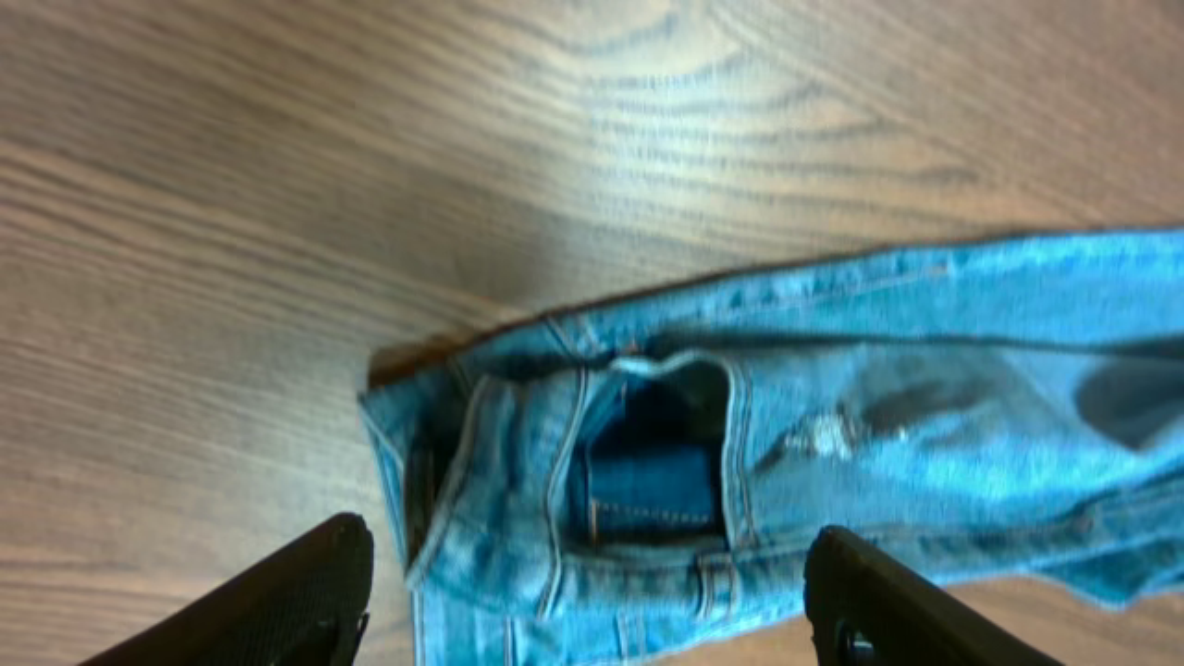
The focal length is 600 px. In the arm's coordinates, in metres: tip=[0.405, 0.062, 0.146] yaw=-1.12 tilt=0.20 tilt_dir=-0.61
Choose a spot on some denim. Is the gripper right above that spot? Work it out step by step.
Denim: at (918, 394)
Going straight down, the gripper lands at: (526, 281)
Gap right in the picture ≈ 0.181 m
Gap up in the picture ≈ -0.058 m
Picture right, in the arm's axes = (cos(yaw), sin(yaw)) = (cos(-1.12), sin(-1.12)) = (0.436, -0.900)
Picture up, in the arm's axes = (-sin(yaw), cos(yaw)) = (0.900, 0.436)
Move = gap right × picture right + gap up × picture up = 0.181 × (0.436, -0.900) + (-0.058) × (0.900, 0.436) = (0.027, -0.188) m
New position = tip + move = (0.405, 0.062) + (0.027, -0.188) = (0.432, -0.126) m
Distance to move = √(0.027² + (-0.188)²) = 0.190 m
Lined up (within 0.02 m)? 0.190 ≥ 0.02, so no
